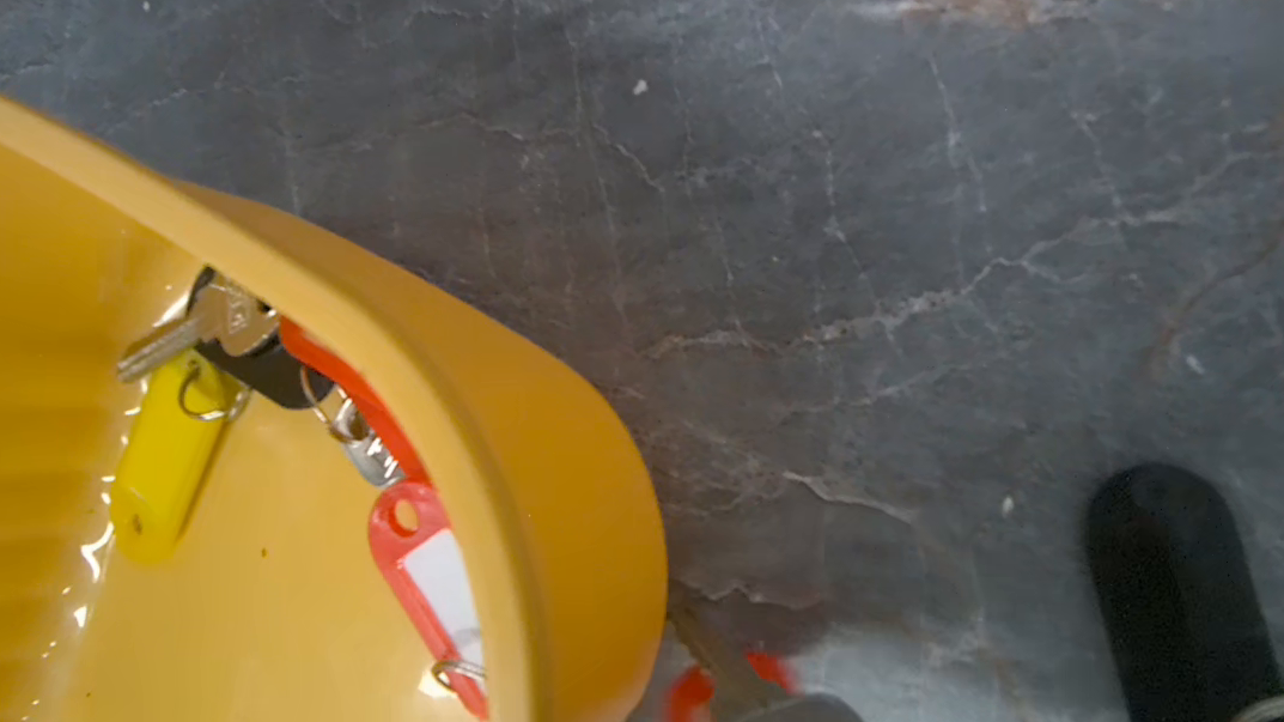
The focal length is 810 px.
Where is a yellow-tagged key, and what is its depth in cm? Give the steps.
Pixel: (183, 417)
Edges: (125, 552), (205, 362)
Apparent size = √((205 − 125)² + (552 − 362)²) = 206 px
Real size ≈ 4.9 cm
Depth = focal length × real size ÷ apparent size = 810 × 4.9 ÷ 206 = 19.3 cm
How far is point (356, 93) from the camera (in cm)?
17.8
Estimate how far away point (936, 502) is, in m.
0.138
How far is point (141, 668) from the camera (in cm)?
18.6
